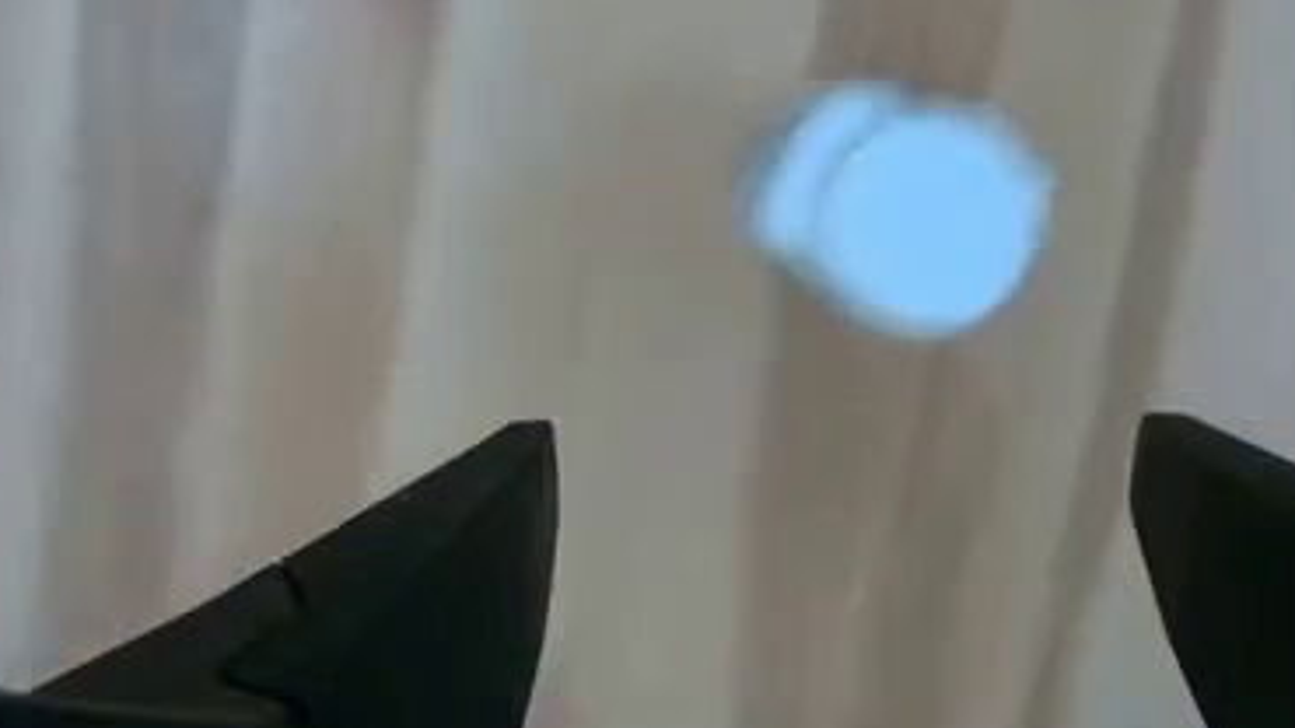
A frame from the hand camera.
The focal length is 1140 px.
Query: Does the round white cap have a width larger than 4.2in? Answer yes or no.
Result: No
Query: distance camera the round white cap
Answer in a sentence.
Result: Looking through the camera, the round white cap is about 7.9in away.
